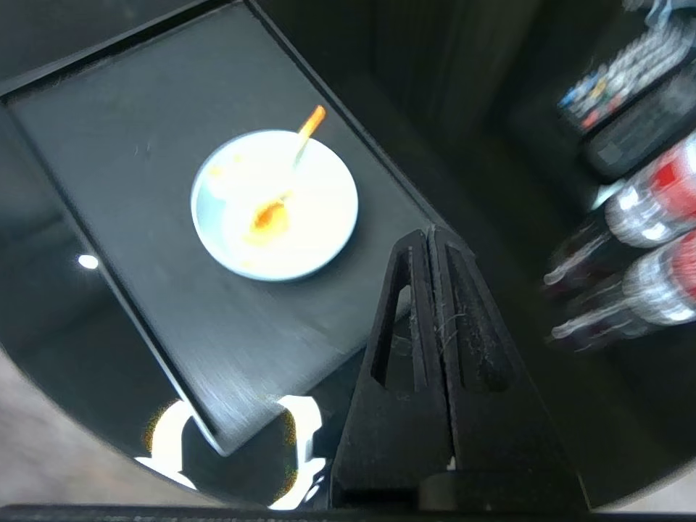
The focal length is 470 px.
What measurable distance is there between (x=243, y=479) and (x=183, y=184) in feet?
0.79

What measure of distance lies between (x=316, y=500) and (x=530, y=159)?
35.4cm

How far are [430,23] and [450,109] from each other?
11.5 cm

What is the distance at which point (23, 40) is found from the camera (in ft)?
1.52

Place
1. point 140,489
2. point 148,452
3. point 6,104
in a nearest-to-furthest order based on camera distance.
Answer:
point 148,452 < point 6,104 < point 140,489

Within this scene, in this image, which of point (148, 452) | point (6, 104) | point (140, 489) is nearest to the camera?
point (148, 452)

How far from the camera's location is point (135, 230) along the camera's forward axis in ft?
1.29

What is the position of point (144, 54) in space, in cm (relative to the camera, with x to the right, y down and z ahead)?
(-19.2, -19.6, 45.9)

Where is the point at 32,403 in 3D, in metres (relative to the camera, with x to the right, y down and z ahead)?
(-0.501, 0.228, 0.786)

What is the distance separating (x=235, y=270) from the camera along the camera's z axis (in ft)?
1.16

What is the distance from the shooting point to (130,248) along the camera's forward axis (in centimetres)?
38.7

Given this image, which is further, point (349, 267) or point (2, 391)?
point (2, 391)

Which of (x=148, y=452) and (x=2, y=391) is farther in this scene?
(x=2, y=391)

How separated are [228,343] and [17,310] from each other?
0.515 feet

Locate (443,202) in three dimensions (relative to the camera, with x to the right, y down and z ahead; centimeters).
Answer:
(8.7, -5.3, 42.0)

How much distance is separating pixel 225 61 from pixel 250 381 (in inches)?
12.02

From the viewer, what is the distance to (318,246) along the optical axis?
1.247 ft

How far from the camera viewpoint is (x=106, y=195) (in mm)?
403

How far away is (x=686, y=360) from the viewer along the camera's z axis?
37.1 cm

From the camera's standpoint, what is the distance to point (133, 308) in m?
0.37

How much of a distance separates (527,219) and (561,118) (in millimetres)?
122

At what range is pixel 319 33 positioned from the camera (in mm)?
486
